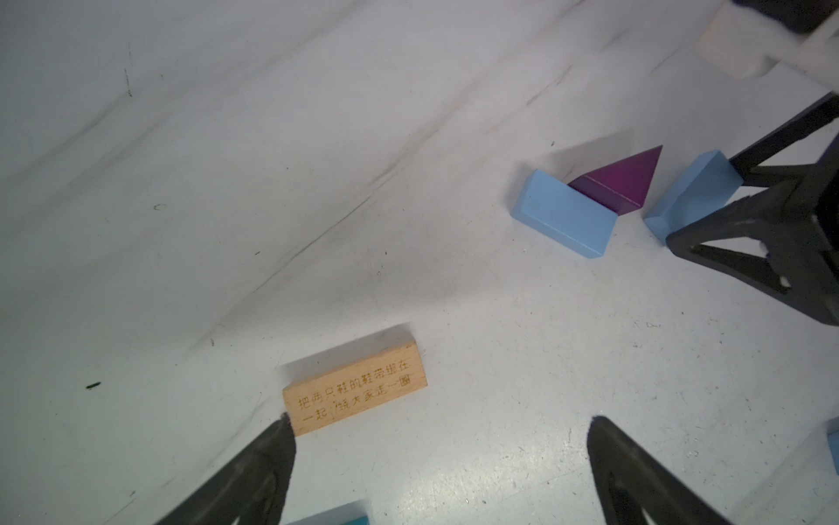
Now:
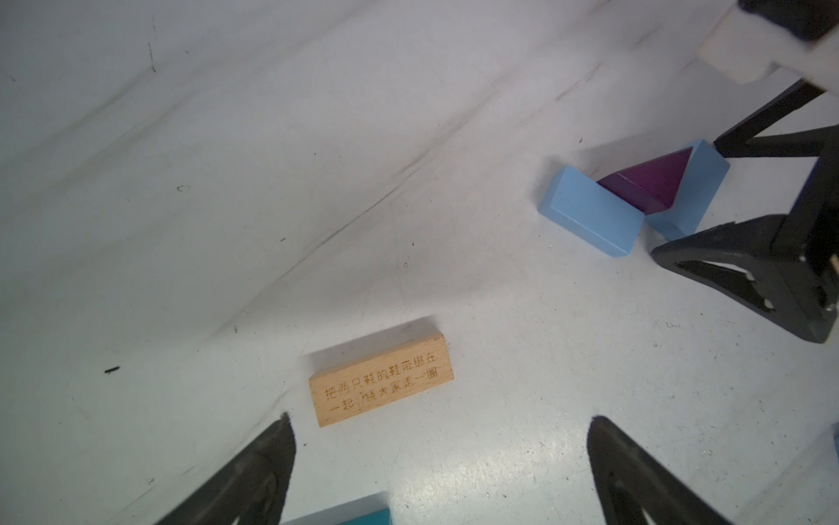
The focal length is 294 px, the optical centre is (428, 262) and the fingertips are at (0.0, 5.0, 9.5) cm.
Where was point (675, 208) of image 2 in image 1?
[649, 207]
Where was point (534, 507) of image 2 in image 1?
[515, 513]
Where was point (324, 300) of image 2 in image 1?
[298, 311]
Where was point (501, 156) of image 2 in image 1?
[472, 162]
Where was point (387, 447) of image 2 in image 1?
[364, 455]
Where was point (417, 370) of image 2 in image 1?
[390, 378]
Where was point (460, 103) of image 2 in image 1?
[430, 112]
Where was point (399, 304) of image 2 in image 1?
[373, 313]
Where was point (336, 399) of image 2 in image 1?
[310, 409]
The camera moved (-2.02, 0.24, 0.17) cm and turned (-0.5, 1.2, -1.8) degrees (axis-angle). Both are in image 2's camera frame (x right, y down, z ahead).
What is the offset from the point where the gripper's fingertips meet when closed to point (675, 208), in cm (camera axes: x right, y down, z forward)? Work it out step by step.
In image 1: (649, 207)
Lens distortion: small
Without the rotation = (649, 207) rotated by (0.5, -1.2, 1.8) degrees = (641, 212)
Disparity in x = 641 − 675 = -34 px
Pixels from centre = 641 − 428 = 213 px
Depth = (focal length × move right − pixels from centre × move ahead) ÷ disparity = (294 × (-2.02) − 213 × 0.17) ÷ (-34) = (-593.88 − 36.21) ÷ (-34) = -630.09 ÷ (-34) = 18.5 cm
Right of the camera ≈ 15.6 cm
Down from the camera ≈ -3.2 cm
Offset = (right, down, depth) − fingertips = (15.6, -3.2, 18.5) − (0.0, 5.0, 9.5) = (15.6, -8.2, 9.0) cm
Between the fingers? no
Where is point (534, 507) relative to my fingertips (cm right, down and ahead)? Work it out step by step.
In image 1: (515, 513)
Lens distortion: small
Without the rotation = (515, 513) rotated by (0.5, -1.2, 1.8) degrees = (500, 510)
Disparity in x = 500 − 534 = -34 px
Pixels from centre = 500 − 428 = 72 px
Depth = (focal length × move right − pixels from centre × move ahead) ÷ disparity = (294 × (-2.02) − 72 × 0.17) ÷ (-34) = (-593.88 − 12.24) ÷ (-34) = -606.12 ÷ (-34) = 17.8 cm
Right of the camera ≈ 6.4 cm
Down from the camera ≈ 13.9 cm
Offset = (right, down, depth) − fingertips = (6.4, 13.9, 17.8) − (0.0, 5.0, 9.5) = (6.4, 8.9, 8.3) cm
Between the fingers? no
